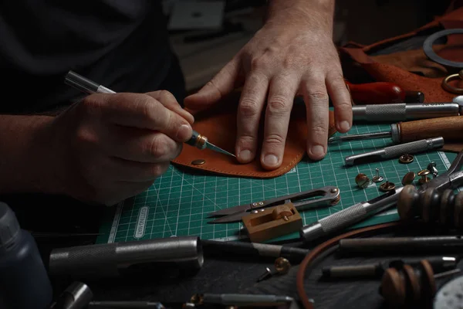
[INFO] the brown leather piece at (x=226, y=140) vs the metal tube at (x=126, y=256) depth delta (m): 0.136
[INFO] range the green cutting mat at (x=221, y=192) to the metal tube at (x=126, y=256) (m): 0.120
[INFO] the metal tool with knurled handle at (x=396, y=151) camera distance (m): 0.670
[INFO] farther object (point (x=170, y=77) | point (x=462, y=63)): point (x=170, y=77)
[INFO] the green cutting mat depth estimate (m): 0.671
